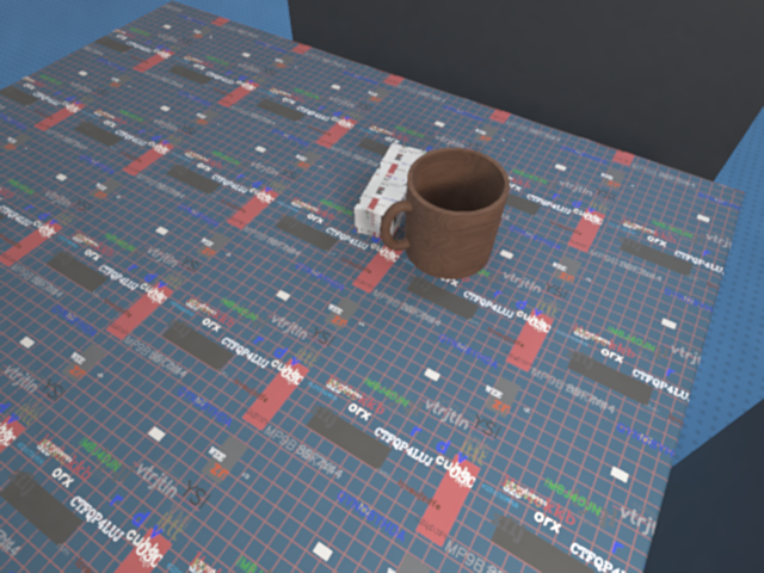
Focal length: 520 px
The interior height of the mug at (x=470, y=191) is 8.0 cm.
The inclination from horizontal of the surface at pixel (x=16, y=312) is 0 degrees.
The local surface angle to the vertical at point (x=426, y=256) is 1 degree.
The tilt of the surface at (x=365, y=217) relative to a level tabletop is 89 degrees.
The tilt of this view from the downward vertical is 38 degrees.
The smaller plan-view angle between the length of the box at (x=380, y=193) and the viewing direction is 20 degrees.
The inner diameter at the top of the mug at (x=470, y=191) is 8.0 cm.
